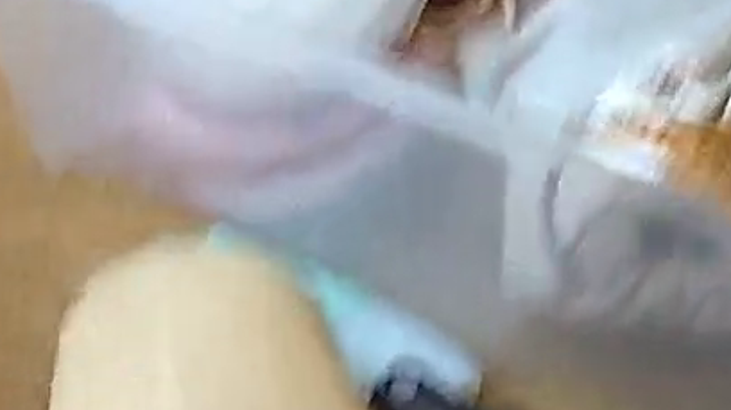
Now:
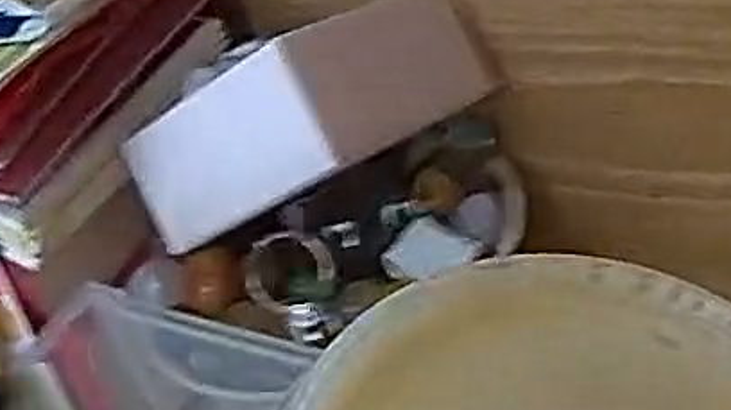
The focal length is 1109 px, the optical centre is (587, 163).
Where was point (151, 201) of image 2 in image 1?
out of view
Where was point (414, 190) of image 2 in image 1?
out of view
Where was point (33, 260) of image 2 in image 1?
out of view
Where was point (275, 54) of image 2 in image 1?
out of view
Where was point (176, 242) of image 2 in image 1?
out of view
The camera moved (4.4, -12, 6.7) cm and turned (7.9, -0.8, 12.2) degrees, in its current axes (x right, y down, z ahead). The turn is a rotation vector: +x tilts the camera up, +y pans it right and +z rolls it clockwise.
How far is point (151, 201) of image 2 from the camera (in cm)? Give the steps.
Match in image 1: out of view, so can't triangulate
Depth ≈ 27.7 cm
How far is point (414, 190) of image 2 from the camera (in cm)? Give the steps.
Match in image 1: out of view, so can't triangulate
Depth ≈ 28.6 cm
